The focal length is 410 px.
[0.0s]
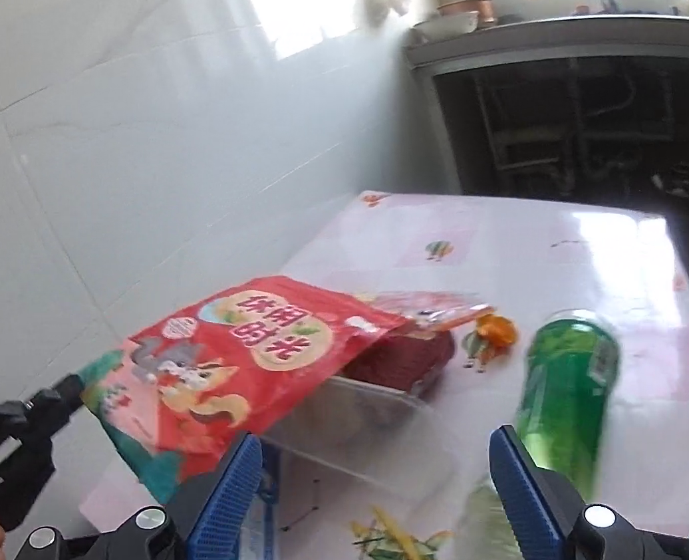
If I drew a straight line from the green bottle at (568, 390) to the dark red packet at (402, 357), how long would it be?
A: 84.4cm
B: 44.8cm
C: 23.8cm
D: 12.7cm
D: 12.7cm

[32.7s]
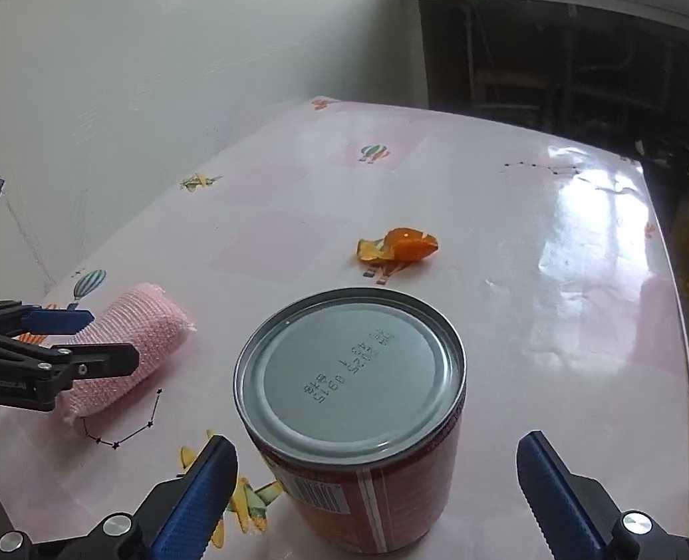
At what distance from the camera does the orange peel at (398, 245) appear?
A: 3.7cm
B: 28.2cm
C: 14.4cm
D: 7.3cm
B: 28.2cm

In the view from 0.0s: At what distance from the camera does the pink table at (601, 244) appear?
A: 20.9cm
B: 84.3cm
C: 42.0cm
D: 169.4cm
C: 42.0cm

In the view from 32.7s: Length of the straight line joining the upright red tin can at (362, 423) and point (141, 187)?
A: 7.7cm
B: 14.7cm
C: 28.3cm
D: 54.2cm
D: 54.2cm

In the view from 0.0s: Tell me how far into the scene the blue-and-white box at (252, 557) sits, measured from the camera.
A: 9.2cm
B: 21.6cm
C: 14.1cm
B: 21.6cm

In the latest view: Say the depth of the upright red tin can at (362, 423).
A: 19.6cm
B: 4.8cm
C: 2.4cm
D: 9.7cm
D: 9.7cm

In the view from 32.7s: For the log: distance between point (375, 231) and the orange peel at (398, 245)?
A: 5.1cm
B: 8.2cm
A: 5.1cm

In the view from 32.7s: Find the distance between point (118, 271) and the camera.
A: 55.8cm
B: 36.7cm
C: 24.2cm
B: 36.7cm

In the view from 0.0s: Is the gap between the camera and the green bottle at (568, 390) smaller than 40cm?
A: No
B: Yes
B: Yes

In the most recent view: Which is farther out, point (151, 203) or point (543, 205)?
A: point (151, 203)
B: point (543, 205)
A: point (151, 203)

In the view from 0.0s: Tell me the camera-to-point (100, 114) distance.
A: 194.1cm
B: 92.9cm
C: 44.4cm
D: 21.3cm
C: 44.4cm

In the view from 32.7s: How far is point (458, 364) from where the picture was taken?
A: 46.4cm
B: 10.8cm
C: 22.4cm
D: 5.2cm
B: 10.8cm

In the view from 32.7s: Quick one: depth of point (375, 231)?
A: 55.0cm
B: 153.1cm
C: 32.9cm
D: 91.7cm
C: 32.9cm

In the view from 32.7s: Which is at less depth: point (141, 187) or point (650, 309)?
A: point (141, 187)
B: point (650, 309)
B: point (650, 309)

